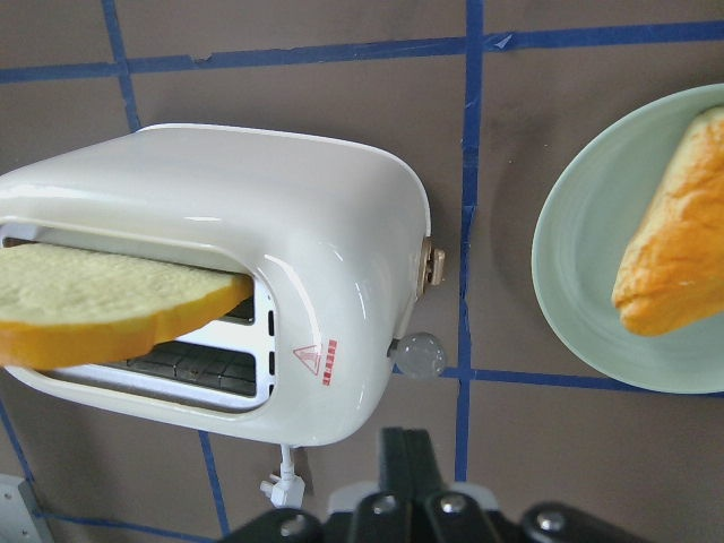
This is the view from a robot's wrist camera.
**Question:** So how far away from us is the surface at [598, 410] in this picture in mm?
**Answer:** about 401 mm

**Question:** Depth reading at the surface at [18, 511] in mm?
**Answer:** about 609 mm

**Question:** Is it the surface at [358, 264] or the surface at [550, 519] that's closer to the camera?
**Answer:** the surface at [550, 519]

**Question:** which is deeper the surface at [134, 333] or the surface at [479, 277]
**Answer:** the surface at [479, 277]

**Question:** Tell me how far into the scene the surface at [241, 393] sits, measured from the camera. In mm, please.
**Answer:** about 265 mm

